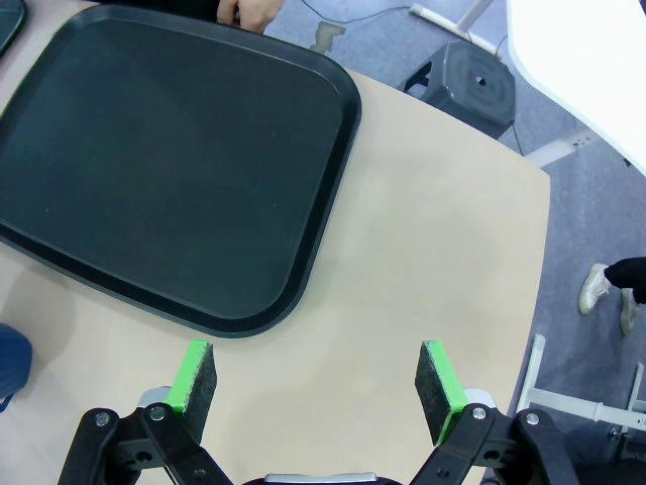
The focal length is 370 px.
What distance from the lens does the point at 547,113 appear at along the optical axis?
1.445m

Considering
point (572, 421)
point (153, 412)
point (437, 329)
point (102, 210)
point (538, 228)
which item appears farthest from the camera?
point (572, 421)

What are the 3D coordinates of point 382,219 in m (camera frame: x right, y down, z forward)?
(0.052, -0.029, 0.321)

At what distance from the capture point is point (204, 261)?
0.282 m

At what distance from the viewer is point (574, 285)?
53.26 inches

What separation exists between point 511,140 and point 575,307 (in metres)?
0.790

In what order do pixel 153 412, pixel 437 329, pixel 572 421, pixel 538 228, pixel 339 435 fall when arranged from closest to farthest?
1. pixel 153 412
2. pixel 339 435
3. pixel 437 329
4. pixel 538 228
5. pixel 572 421

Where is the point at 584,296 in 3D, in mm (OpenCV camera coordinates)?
(1160, 195, 1320)

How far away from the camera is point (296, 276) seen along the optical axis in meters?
0.290

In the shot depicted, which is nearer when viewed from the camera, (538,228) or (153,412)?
(153,412)

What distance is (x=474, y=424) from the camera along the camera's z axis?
8.5cm

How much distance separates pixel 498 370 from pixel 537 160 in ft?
2.056

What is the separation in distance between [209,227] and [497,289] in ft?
0.917

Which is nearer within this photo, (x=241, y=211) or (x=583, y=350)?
(x=241, y=211)

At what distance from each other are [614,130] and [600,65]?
5.51 inches

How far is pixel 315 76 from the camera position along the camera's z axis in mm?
320

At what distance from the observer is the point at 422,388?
0.410ft

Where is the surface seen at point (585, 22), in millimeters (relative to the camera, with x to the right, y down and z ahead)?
(504, -442, 461)

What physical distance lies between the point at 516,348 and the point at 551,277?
124.0 cm

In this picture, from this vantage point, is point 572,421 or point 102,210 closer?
point 102,210

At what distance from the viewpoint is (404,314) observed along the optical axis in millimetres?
316

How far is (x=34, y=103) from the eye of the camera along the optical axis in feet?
0.848

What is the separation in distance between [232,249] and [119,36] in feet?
0.840
